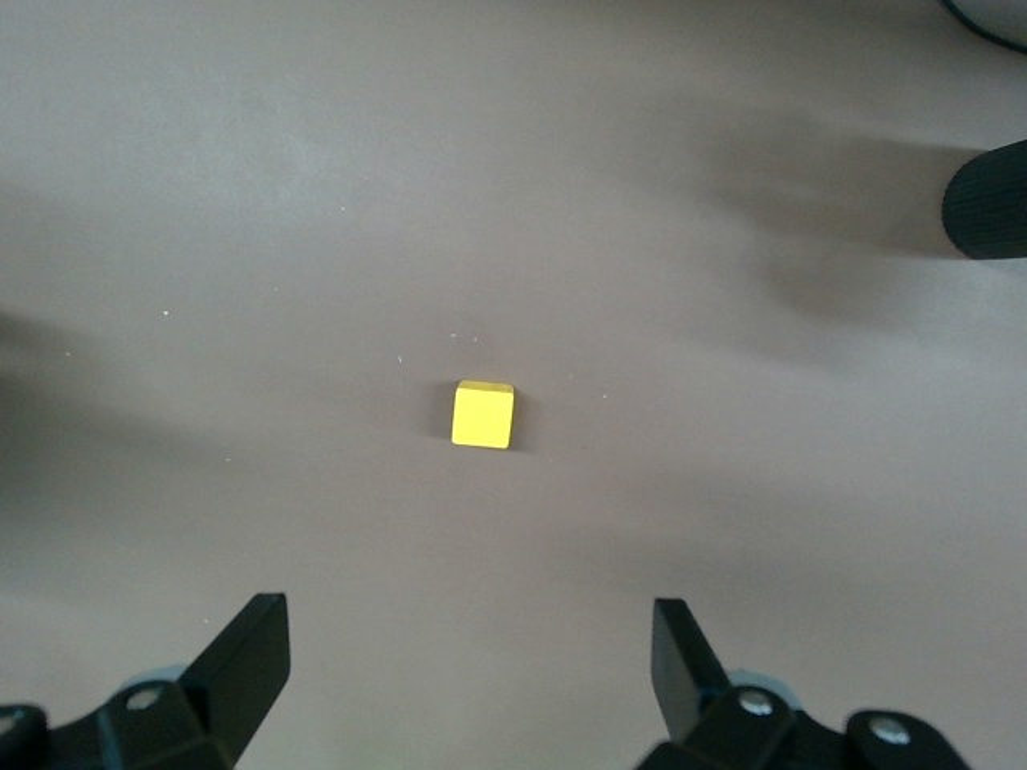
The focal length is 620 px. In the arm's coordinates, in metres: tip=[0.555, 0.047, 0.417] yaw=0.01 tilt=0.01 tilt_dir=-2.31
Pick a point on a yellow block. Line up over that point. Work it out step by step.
Yellow block: pixel (483, 408)
Where the gripper would land: (504, 403)
Offset right in the picture ≈ -0.017 m
Offset up in the picture ≈ -0.004 m
Picture right, in the arm's axes = (cos(yaw), sin(yaw)) = (cos(0.01), sin(0.01)) = (1.000, 0.010)
Picture up, in the arm's axes = (-sin(yaw), cos(yaw)) = (-0.010, 1.000)
Move = offset right × picture right + offset up × picture up = -0.017 × (1.000, 0.010) + (-0.004) × (-0.010, 1.000) = (-0.017, -0.004) m
Target = tip + move = (0.555, 0.047) + (-0.017, -0.004) = (0.538, 0.043) m
Length of the move = √((-0.017)² + (-0.004)²) = 0.017 m
Lined up before the move (within 0.02 m)? 0.017 < 0.02, so yes
